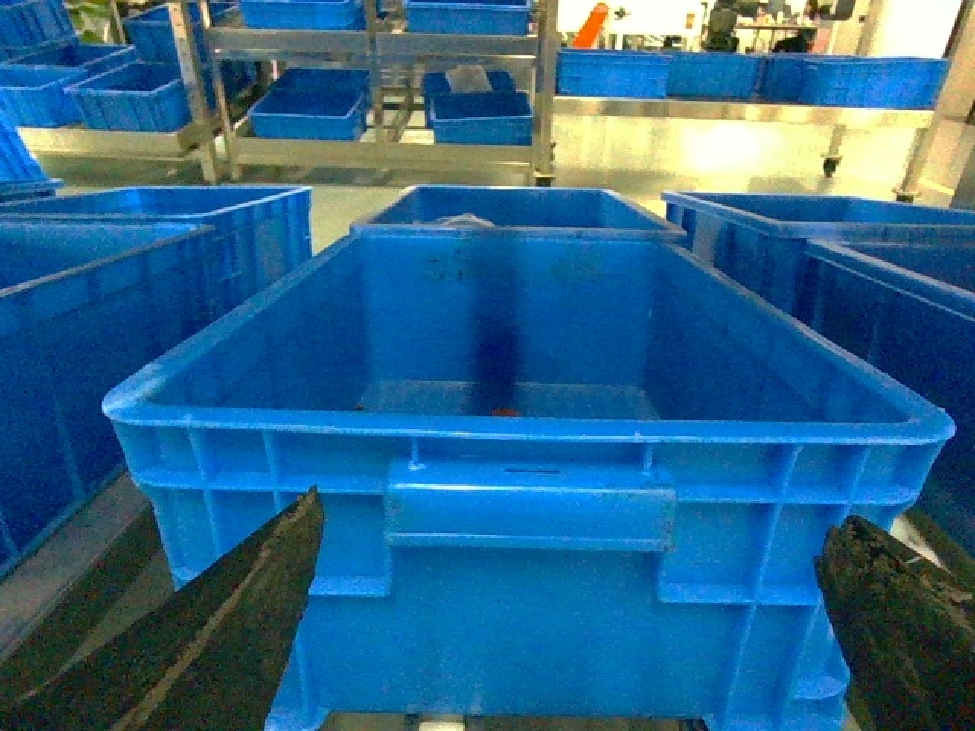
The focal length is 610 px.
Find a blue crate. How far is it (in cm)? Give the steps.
Location: (611, 532)
Endpoints: (134, 479), (923, 479)
Apparent size = 923 − 134 = 789 px
Physical size ≈ 29.8 cm
Depth = focal length × physical size ÷ apparent size = 610 × 29.8 ÷ 789 = 23.0 cm
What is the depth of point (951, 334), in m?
0.43
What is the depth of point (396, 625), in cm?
25.7
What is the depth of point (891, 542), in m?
0.09
